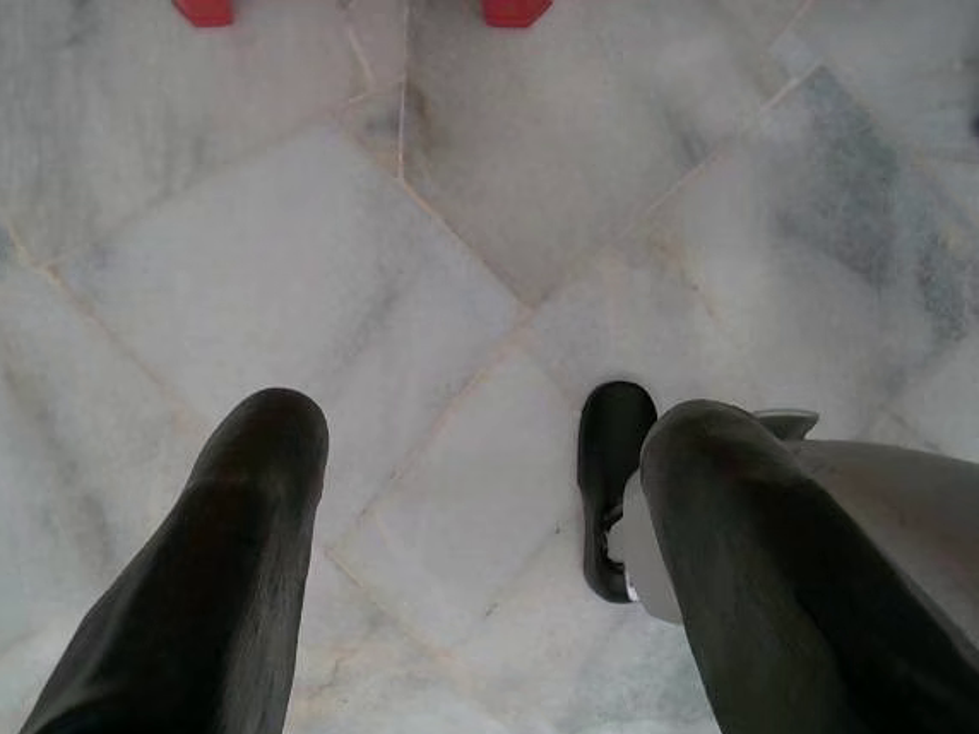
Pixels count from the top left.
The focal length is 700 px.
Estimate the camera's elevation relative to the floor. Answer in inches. 25.2 inches
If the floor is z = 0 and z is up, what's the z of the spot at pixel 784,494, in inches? 22.2 inches
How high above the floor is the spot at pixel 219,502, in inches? 22.4 inches
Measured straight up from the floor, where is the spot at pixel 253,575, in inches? 22.7 inches
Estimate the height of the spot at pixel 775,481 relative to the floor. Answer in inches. 22.1 inches
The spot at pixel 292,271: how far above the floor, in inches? 0.0 inches
